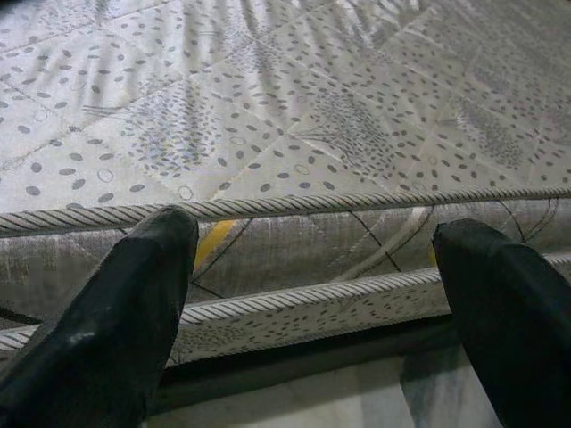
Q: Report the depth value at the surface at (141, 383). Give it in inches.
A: roughly 2.7 inches
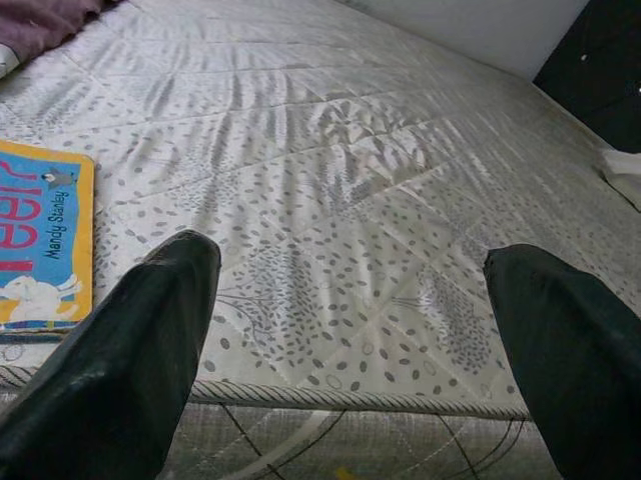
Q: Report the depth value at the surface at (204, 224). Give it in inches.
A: roughly 13.1 inches
